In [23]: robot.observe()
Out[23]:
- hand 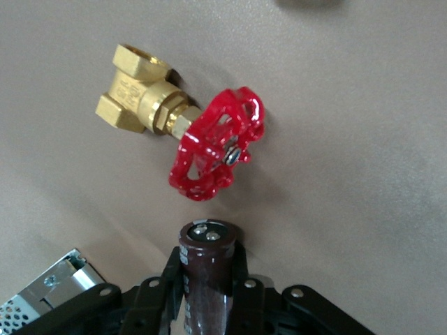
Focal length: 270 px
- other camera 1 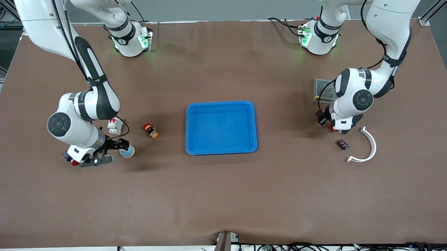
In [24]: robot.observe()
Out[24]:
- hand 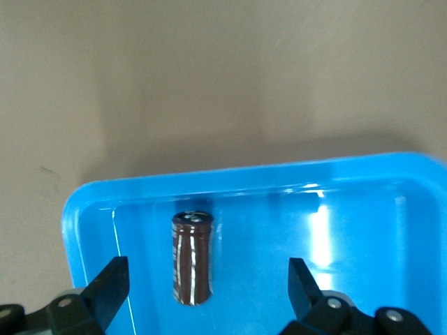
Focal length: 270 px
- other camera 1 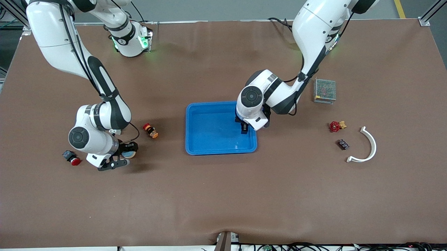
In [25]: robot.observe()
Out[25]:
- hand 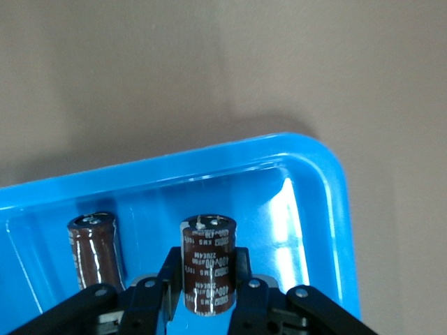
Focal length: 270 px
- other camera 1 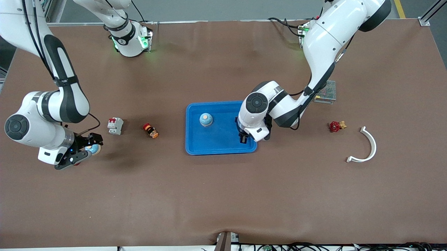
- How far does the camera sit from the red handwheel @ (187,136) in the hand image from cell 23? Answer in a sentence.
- The red handwheel @ (187,136) in the hand image from cell 23 has a depth from the camera of 3.6 inches.
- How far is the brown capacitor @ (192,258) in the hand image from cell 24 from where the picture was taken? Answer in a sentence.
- Seen from the camera, the brown capacitor @ (192,258) in the hand image from cell 24 lies at a depth of 7.4 inches.
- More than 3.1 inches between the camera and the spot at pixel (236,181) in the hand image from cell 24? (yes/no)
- yes
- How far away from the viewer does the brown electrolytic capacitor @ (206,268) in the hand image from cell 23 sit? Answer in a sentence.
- In camera coordinates, the brown electrolytic capacitor @ (206,268) in the hand image from cell 23 has a depth of 5.1 inches.
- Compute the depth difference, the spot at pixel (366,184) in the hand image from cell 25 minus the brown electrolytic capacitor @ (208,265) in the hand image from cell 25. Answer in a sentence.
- Along the optical axis, the spot at pixel (366,184) in the hand image from cell 25 is offset behind the brown electrolytic capacitor @ (208,265) in the hand image from cell 25 by 1.9 inches.
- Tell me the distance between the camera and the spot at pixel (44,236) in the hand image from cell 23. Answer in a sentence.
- The camera depth at the spot at pixel (44,236) in the hand image from cell 23 is 7.3 inches.
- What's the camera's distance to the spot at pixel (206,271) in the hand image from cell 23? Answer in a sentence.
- The picture puts the spot at pixel (206,271) in the hand image from cell 23 at a depth of 5.1 inches.
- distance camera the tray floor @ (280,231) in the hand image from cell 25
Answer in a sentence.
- The camera is separated from the tray floor @ (280,231) in the hand image from cell 25 by 7.5 inches.
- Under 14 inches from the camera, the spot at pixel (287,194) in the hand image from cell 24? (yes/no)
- yes
